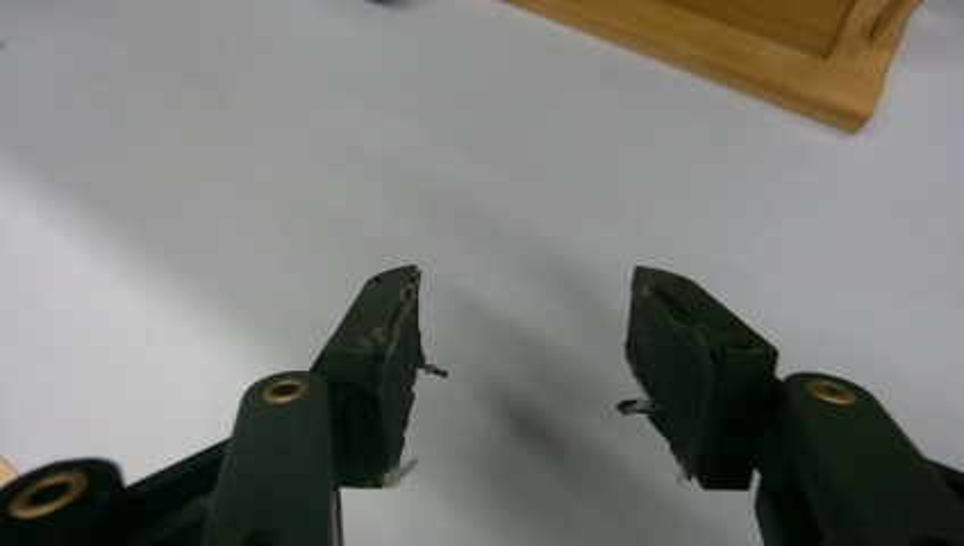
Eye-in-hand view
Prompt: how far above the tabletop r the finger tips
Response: The drop is 4.1 cm.

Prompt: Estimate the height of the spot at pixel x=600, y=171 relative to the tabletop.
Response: Its height is 0.0 cm.

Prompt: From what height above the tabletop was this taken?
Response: It's 14.6 cm up.

